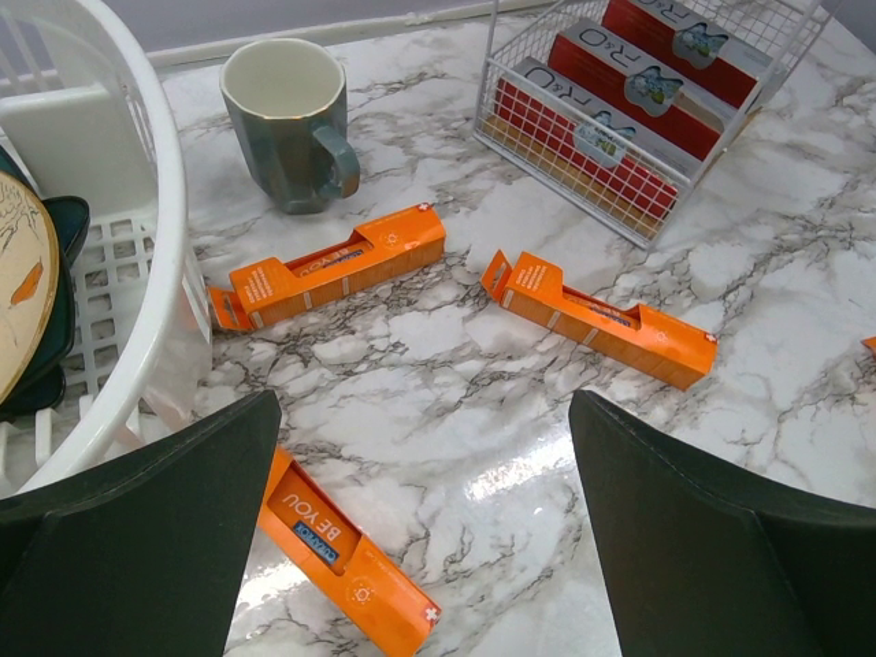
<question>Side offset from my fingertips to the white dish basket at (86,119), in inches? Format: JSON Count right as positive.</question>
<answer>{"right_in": -9}</answer>
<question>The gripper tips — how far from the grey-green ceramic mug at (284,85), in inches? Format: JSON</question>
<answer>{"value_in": 13}</answer>
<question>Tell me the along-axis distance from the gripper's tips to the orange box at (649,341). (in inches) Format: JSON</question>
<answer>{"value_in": 6}</answer>
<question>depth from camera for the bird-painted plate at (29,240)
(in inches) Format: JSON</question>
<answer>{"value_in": 13}</answer>
